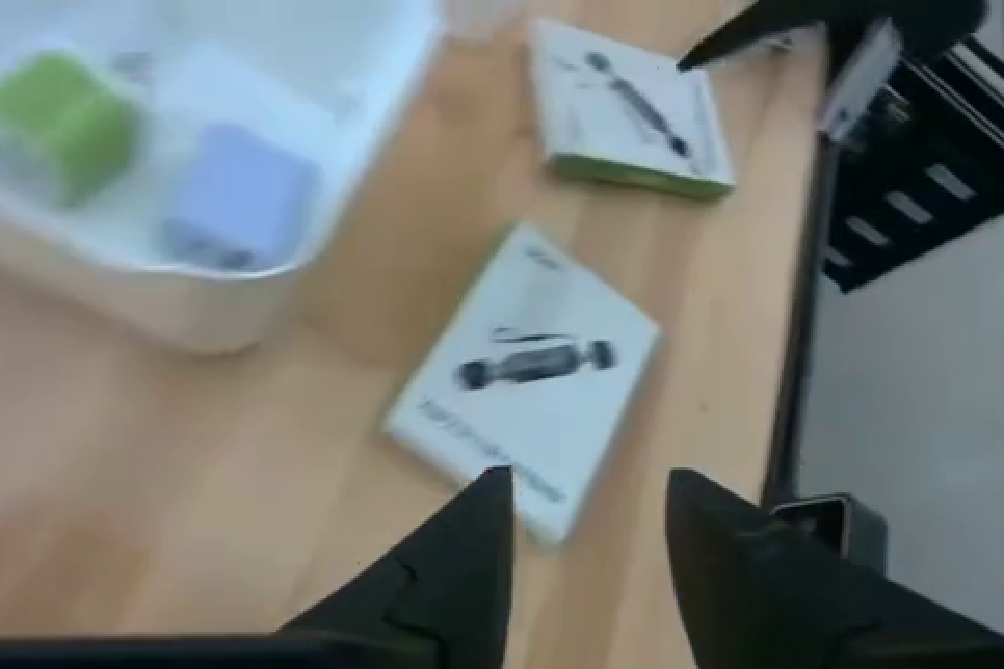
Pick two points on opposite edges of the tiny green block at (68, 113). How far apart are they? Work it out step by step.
True size ~ 3.5 cm
Edge pixels: (27, 157), (103, 78)
Size in pixels = sqrt((103 - 27)**2 + (157 - 78)**2) = 110 px
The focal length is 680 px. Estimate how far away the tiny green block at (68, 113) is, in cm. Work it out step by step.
Distance from the camera = focal length * true size / size in pixels = 680 * 3.5 / 110 = 21.6 cm
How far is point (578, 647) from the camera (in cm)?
26.7
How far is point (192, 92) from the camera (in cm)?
26.4
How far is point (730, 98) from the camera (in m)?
0.429
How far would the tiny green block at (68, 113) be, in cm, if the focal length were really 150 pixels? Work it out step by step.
Distance from the camera = focal length * true size / size in pixels = 150 * 3.5 / 110 = 4.8 cm
